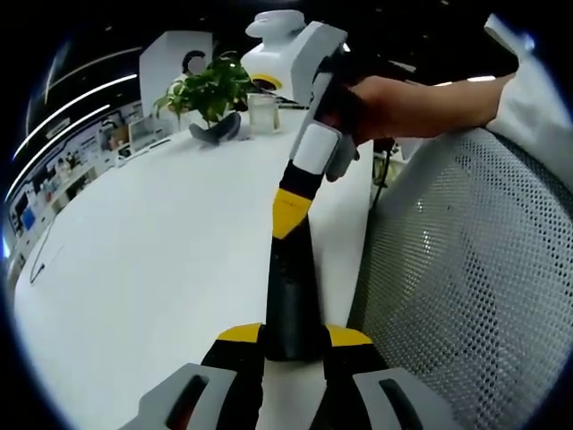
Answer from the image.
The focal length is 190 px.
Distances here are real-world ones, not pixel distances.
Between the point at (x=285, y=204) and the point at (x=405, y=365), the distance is 6 inches.
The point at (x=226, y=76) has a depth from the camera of 17 inches.
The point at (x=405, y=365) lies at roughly 3 inches from the camera.
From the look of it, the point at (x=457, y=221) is 4 inches from the camera.
